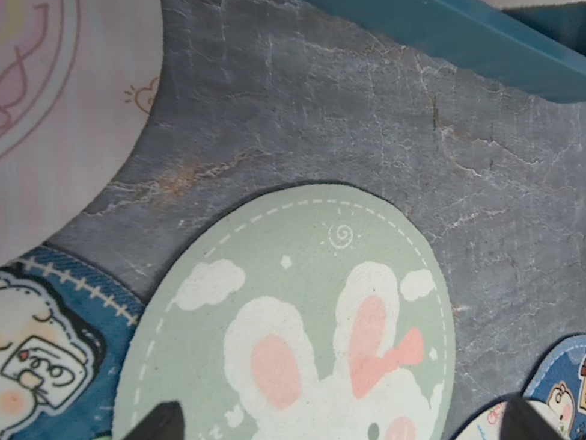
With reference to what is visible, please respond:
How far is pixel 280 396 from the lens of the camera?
0.19m

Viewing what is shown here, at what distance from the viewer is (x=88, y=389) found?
0.516 feet

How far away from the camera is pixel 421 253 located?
0.741 ft

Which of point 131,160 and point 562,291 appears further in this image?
point 562,291

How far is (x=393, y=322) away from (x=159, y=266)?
0.12 metres

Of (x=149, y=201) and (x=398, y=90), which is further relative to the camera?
(x=398, y=90)

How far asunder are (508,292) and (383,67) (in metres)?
0.16

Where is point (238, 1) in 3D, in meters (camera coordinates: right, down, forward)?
(-0.023, -0.090, 0.175)

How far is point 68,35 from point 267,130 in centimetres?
8.0

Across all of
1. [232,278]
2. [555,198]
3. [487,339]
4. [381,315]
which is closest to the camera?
[232,278]

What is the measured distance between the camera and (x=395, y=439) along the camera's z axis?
22.0 centimetres

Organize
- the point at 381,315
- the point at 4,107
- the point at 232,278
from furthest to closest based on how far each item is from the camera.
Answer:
the point at 381,315 > the point at 232,278 > the point at 4,107

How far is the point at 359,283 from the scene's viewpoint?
20.8 centimetres

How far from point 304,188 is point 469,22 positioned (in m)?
0.10

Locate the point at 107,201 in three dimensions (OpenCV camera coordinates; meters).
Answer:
(-0.068, -0.007, 0.157)

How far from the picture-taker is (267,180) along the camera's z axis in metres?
0.18

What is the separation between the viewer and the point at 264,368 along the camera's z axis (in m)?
0.19

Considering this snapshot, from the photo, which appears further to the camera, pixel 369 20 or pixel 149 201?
pixel 369 20

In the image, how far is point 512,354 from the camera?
0.866ft

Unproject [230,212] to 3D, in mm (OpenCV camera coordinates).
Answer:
(-26, -3, 177)

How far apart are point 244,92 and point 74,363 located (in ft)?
0.38

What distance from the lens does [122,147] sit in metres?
0.16
